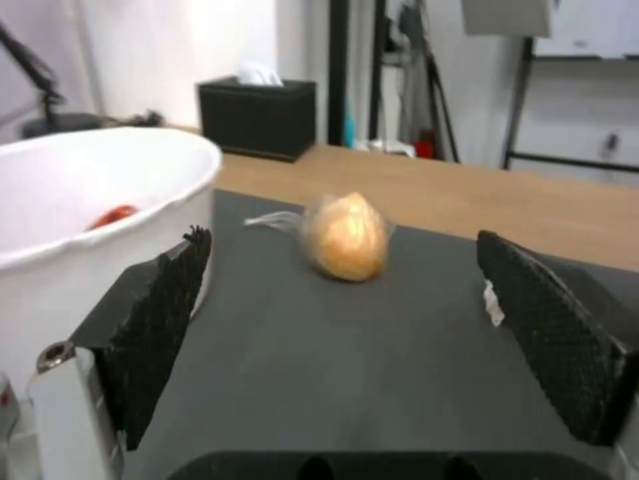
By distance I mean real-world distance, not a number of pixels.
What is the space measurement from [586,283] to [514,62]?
278.0 centimetres

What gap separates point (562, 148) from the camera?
2430 millimetres

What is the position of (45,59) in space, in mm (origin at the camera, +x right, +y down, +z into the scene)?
(-694, -341, 808)

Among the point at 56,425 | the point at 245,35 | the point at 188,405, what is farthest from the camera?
the point at 245,35

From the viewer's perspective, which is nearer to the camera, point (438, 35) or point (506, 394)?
point (506, 394)

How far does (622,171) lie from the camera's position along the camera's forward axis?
2.324m

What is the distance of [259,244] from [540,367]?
304mm

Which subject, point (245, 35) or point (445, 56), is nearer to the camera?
point (245, 35)

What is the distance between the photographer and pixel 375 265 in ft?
1.037

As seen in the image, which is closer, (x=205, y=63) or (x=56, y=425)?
(x=56, y=425)

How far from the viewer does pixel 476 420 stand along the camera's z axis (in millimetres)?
211

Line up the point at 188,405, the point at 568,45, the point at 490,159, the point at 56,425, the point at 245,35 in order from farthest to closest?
the point at 490,159, the point at 568,45, the point at 245,35, the point at 188,405, the point at 56,425

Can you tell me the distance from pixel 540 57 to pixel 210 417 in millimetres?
2805

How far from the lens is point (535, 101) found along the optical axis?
239.0 cm

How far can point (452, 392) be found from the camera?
225 mm

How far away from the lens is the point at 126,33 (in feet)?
2.497

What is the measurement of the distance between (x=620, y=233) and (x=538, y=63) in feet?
7.937

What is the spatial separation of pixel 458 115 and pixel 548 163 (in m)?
0.732

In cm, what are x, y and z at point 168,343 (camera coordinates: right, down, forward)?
(-4.4, 2.3, 9.4)

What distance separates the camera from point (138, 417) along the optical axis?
0.261ft

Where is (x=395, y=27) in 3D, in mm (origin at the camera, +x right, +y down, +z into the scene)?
(435, -928, 1878)

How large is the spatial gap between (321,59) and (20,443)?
3.103 ft

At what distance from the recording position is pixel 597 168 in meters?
2.376
